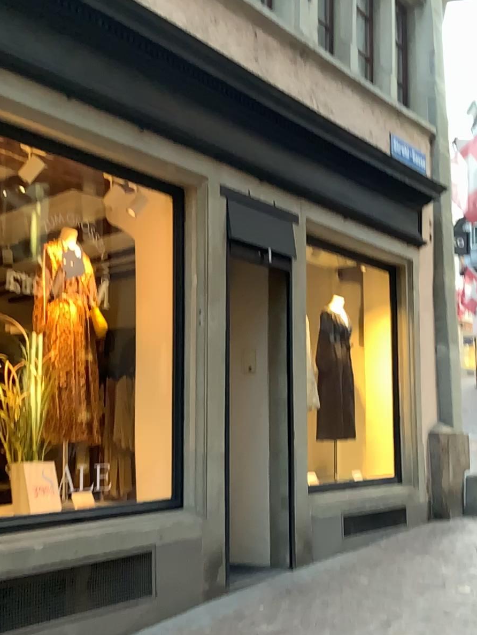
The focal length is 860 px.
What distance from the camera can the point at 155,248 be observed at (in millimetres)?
4873

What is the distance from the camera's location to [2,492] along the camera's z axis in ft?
14.7

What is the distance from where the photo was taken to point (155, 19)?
481cm

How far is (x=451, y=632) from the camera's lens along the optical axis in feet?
14.1

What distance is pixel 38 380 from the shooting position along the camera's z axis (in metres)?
4.82

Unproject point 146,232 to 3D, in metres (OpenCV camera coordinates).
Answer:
(-0.51, -0.48, 4.87)

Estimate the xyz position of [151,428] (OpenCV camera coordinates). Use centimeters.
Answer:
(-49, 62, 477)

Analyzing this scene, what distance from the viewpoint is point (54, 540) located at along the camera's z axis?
4120mm

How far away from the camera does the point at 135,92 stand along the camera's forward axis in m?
4.74

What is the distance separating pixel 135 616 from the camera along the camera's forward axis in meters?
4.49

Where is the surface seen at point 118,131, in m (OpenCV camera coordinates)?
(-0.63, -0.98, 4.62)

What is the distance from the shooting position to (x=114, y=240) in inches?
191

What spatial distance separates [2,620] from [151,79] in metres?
2.93
